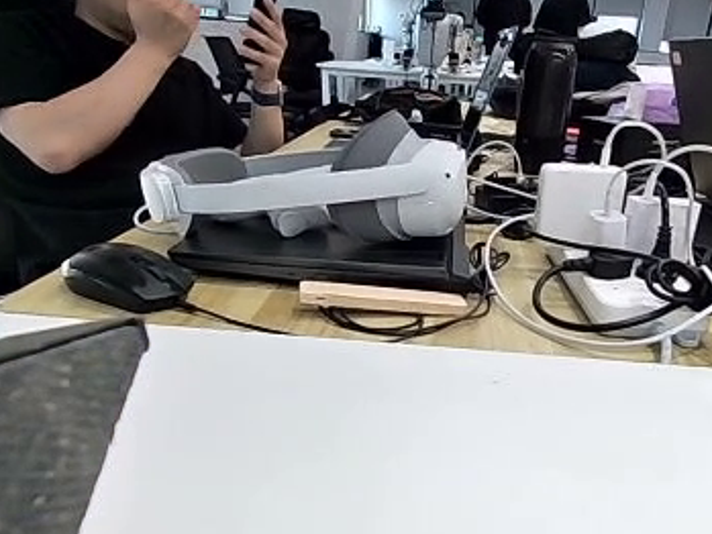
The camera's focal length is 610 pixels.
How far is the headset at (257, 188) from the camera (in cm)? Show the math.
Actual span: about 28.4 cm
Edges: (144, 199), (463, 170)
Span in the image = sqrt((463 - 144)^2 + (199 - 170)^2) = 320 px
Depth = focal length * actual span / span in the image = 610 * 28.4 / 320 = 54.1 cm
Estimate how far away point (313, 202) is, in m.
0.522
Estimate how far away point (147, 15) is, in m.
0.851
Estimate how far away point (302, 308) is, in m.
0.502
